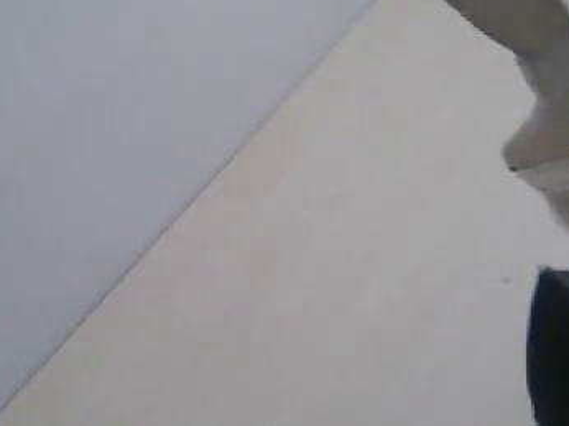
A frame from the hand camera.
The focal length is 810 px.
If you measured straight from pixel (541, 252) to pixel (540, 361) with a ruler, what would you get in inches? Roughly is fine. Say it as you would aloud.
Seventeen inches
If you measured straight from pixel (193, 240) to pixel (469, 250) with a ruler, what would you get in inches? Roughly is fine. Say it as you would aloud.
Eight inches
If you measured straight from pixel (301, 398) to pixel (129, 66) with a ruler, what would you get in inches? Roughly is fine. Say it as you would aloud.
Nine inches
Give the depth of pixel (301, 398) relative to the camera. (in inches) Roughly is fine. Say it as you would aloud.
Twenty-one inches
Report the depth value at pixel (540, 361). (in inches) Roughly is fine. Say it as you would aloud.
Five inches
